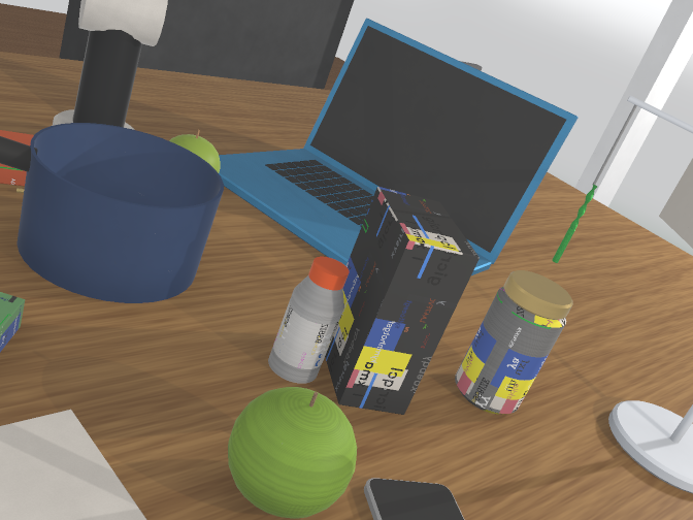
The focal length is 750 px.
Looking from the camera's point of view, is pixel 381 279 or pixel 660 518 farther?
pixel 660 518

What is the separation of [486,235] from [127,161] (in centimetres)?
47.6

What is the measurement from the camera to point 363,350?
594 mm

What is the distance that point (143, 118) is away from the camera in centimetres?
104.9

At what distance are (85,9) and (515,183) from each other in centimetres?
55.2

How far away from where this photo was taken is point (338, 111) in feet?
3.625

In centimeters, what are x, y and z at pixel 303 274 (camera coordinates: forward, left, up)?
(79.8, 4.6, -1.6)

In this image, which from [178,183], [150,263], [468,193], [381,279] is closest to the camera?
[381,279]

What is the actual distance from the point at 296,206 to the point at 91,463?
0.552 meters

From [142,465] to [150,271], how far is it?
0.643 feet

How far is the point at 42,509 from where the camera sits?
37.1 cm

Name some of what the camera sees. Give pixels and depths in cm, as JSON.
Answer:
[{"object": "laptop", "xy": [408, 147], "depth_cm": 104.8}, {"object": "box", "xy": [397, 300], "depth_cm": 57.7}, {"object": "jar", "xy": [513, 342], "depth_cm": 65.1}]

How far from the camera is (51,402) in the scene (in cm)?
50.5

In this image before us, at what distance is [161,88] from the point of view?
119.6 centimetres

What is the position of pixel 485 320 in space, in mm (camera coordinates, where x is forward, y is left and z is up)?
(677, -124, -54)

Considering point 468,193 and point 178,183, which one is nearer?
point 178,183

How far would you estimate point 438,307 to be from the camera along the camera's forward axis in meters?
0.588

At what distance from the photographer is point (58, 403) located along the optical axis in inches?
19.94
